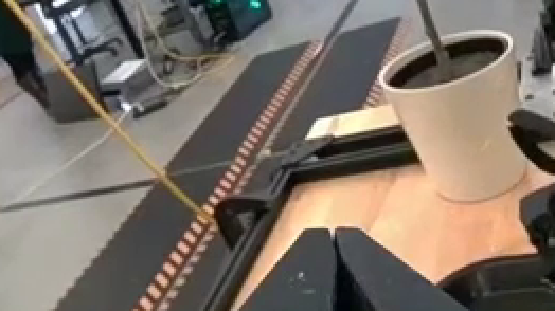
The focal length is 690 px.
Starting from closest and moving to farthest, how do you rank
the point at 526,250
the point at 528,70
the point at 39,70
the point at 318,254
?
the point at 318,254, the point at 526,250, the point at 528,70, the point at 39,70

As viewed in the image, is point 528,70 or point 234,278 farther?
point 528,70

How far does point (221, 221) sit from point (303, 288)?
76.0cm

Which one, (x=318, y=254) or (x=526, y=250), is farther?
(x=526, y=250)

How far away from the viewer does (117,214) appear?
303.4cm

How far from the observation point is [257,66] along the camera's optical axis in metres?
4.052

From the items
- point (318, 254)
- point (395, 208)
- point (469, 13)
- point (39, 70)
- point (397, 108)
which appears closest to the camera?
point (318, 254)

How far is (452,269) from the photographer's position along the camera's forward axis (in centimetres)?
62.0

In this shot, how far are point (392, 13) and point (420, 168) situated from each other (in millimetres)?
3272

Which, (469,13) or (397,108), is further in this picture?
(469,13)

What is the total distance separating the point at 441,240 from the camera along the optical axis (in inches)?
26.06

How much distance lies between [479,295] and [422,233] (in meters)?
0.119

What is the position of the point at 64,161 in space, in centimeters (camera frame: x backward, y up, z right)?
(-392.0, -3.5, -122.1)

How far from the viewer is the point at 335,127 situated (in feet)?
3.136

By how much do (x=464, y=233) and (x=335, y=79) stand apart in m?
2.765

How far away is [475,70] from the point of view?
677 mm

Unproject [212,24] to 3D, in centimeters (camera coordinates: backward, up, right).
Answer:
(-464.5, 89.1, -43.9)

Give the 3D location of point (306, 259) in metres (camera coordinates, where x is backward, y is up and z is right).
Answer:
(-0.092, -0.014, 0.004)

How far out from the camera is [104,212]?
10.129ft

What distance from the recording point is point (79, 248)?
9.426 ft

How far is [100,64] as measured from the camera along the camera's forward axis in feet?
15.783

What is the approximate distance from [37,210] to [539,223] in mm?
3316

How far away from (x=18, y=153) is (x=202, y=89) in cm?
131.8
